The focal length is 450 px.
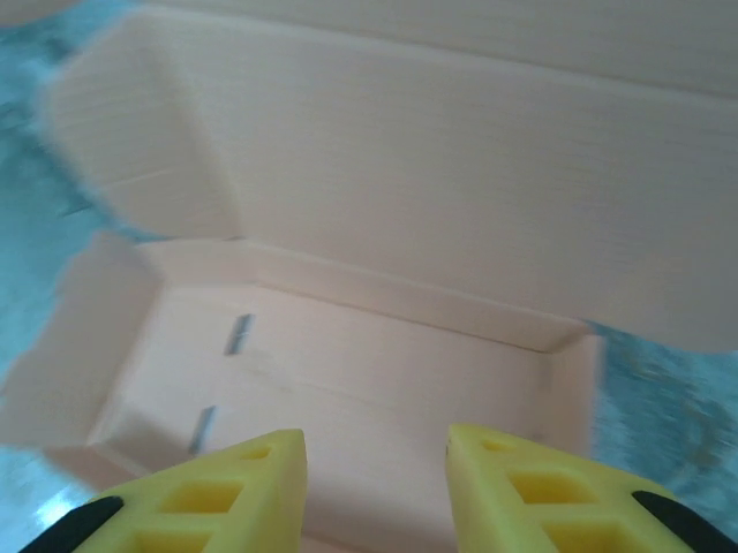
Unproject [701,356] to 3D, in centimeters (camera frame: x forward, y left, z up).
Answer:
(20.3, -15.1, -3.6)

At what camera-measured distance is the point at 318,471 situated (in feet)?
0.634

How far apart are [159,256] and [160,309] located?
30 mm

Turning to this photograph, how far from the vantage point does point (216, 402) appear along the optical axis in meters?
0.206

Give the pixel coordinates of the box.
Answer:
[381,230]

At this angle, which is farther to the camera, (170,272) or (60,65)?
(60,65)

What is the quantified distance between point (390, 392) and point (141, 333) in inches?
4.93

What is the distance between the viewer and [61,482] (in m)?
0.198

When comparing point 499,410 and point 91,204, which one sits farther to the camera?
point 91,204

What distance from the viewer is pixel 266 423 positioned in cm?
20.2

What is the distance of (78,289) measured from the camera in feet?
0.729

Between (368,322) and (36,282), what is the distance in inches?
6.91

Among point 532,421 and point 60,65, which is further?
point 60,65

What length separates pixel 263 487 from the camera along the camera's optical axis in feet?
0.218

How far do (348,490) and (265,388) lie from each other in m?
0.058

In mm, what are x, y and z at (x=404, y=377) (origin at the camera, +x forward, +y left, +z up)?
(206, -15, -46)

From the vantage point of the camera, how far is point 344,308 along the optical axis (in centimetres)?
22.0

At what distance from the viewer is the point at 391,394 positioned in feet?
0.669
